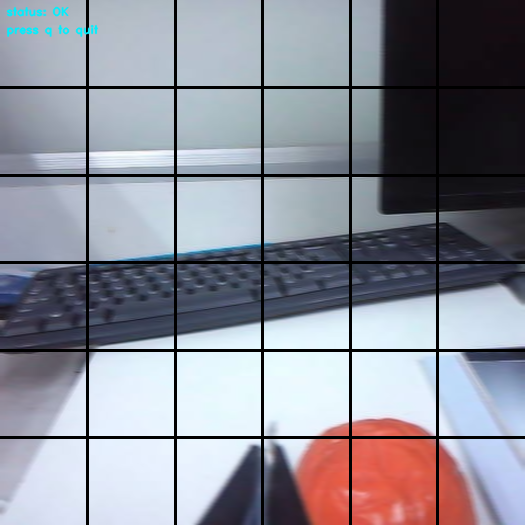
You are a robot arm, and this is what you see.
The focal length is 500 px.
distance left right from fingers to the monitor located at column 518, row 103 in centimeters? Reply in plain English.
Roughly 16.4 cm to the right for the monitor located at column 518, row 103.
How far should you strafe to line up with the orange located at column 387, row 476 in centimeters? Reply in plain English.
3.5 cm to the right, roughly.
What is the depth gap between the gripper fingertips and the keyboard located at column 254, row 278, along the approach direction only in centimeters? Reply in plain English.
The keyboard located at column 254, row 278: 31.3 cm.
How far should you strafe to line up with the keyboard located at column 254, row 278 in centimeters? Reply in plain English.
Maybe 4.9 cm to the left.
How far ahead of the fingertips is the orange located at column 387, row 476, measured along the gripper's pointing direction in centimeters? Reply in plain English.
Roughly 5.9 cm.
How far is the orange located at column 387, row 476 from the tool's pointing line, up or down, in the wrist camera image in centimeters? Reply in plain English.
I'd say 7.9 cm down.
